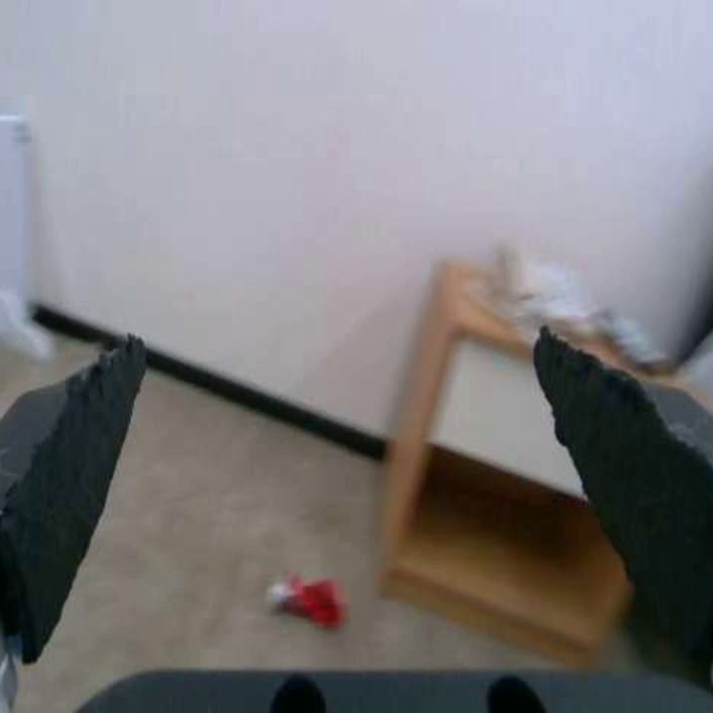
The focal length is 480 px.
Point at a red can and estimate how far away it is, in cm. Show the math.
Pixel: (311, 601)
Opposite edges: (267, 600), (343, 605)
Span in the image = sqrt((343 - 267)**2 + (605 - 600)**2) = 76 px
True span ~ 13.5 cm
Distance = focal length * true span / span in the image = 480 * 13.5 / 76 = 85.3 cm
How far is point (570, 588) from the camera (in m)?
0.971
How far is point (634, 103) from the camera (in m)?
0.901
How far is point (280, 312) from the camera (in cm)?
117.0
